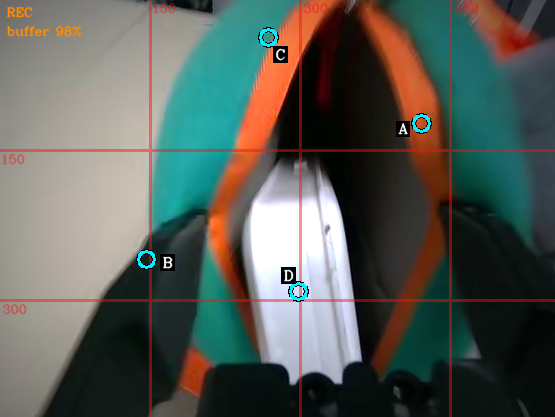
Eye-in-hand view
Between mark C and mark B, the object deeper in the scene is mark C.
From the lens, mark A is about 11.2 centimeters away.
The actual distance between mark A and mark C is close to 5.6 centimeters.
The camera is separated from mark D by 13.5 centimeters.
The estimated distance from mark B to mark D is 5.8 centimeters.
